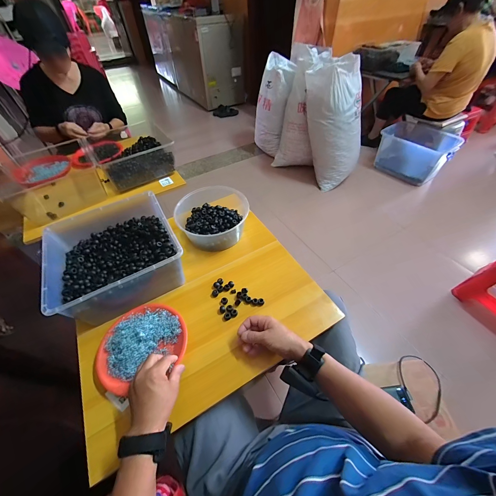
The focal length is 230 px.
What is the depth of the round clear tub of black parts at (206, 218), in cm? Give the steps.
Endpoints: (173, 215), (248, 215)
True size ≈ 24.5 cm
Size in the image = 248 - 173 = 75 px
Depth = focal length * true size / size in the image = 230 * 24.5 / 75 = 75.1 cm
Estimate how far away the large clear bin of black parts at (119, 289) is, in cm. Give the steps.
Endpoints: (40, 302), (182, 248)
True size ≈ 42.9 cm
Size in the image = sqrt((182 - 40)^2 + (302 - 248)^2) = 152 px
Depth = focal length * true size / size in the image = 230 * 42.9 / 152 = 64.9 cm
